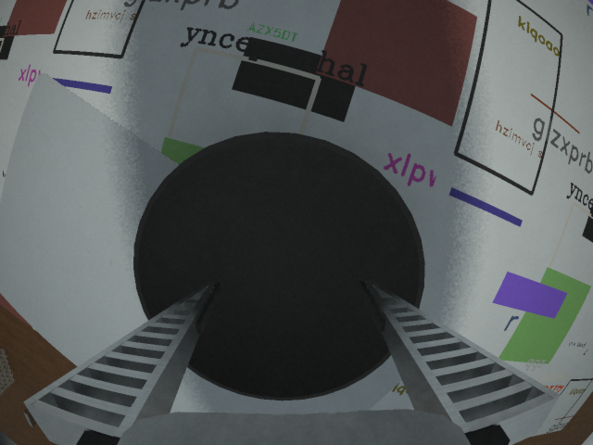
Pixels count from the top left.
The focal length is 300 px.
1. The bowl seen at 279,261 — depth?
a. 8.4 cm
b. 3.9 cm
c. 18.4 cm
c. 18.4 cm
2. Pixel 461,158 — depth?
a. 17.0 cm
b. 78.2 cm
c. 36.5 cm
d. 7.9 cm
a. 17.0 cm
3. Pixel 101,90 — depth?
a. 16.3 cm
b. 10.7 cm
a. 16.3 cm
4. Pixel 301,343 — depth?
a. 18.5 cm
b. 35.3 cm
a. 18.5 cm
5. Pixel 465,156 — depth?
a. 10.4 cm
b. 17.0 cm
b. 17.0 cm
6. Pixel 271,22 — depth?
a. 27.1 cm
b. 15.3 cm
b. 15.3 cm
